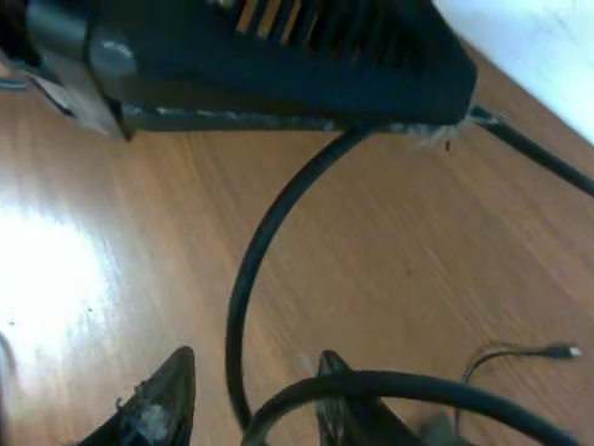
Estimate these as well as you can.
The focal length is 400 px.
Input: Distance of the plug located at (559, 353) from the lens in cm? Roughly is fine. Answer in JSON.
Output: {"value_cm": 37}
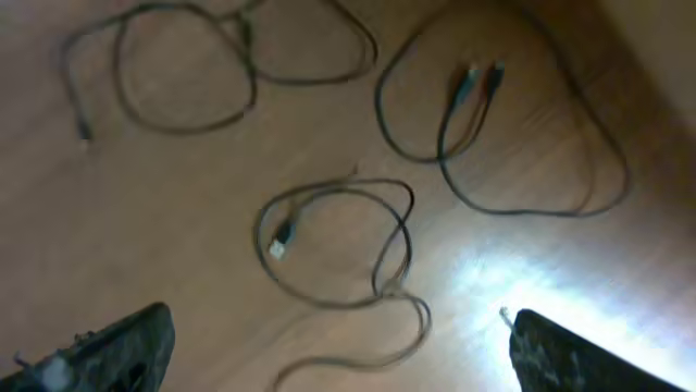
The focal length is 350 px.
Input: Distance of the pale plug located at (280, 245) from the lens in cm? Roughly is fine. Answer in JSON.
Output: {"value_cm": 35}
